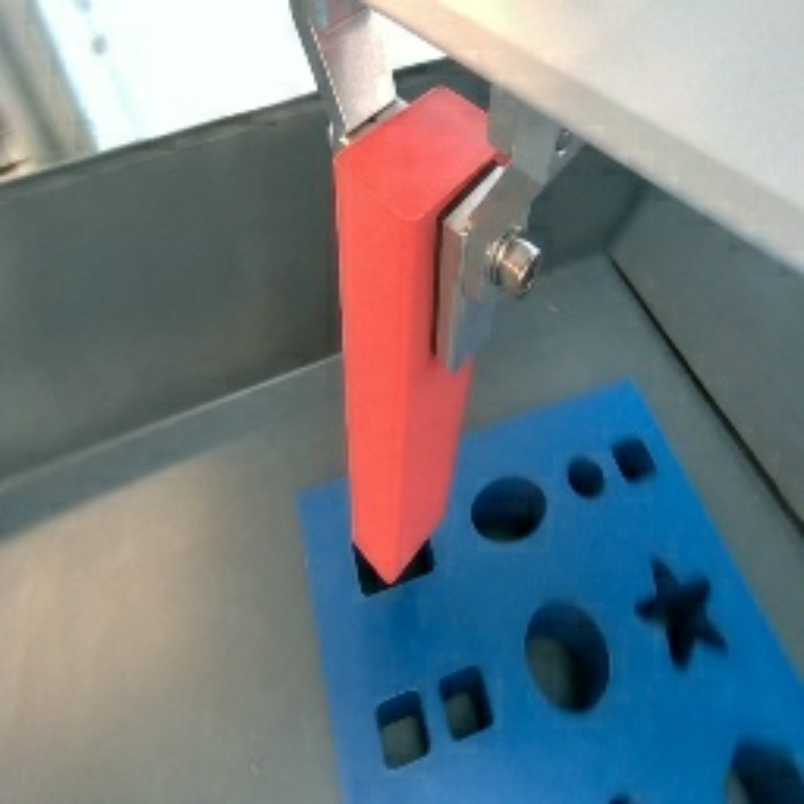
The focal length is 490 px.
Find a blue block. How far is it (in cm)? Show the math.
Position in the image: (598, 557)
Edge pixels: (320, 655), (745, 587)
Size in the image = sqrt((745 - 320)^2 + (655 - 587)^2) = 430 px
Physical size: about 22.8 cm
Distance = focal length * physical size / size in the image = 490 * 22.8 / 430 = 26.0 cm
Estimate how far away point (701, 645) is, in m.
0.249
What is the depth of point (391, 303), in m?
0.125
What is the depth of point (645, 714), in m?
0.235
